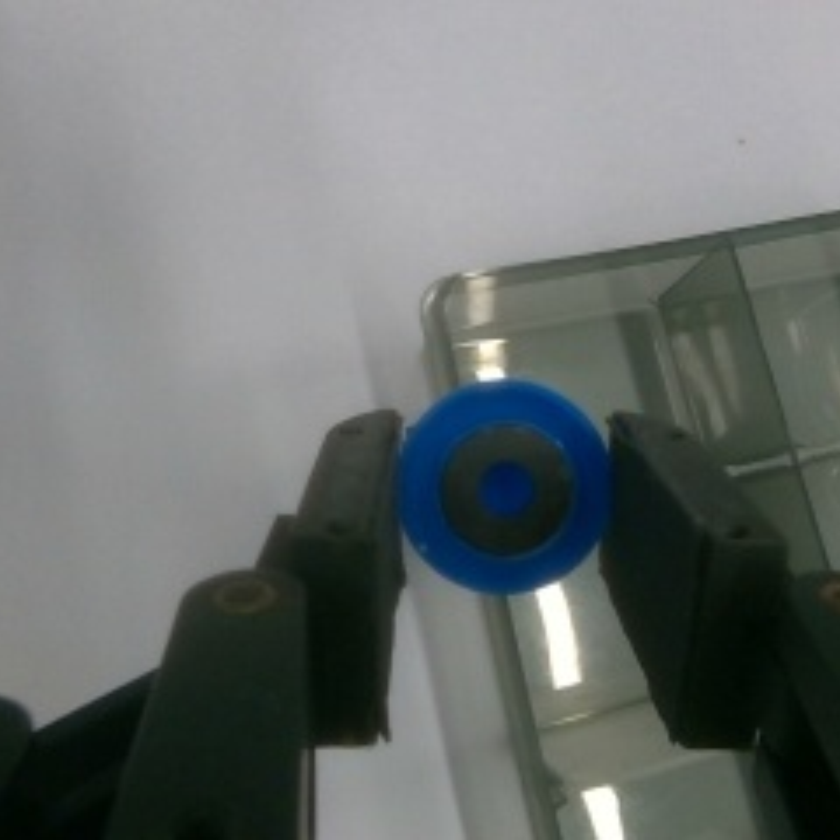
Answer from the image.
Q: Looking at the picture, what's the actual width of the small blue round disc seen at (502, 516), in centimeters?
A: 2.4 centimeters
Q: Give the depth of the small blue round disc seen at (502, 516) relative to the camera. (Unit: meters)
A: 0.088 meters
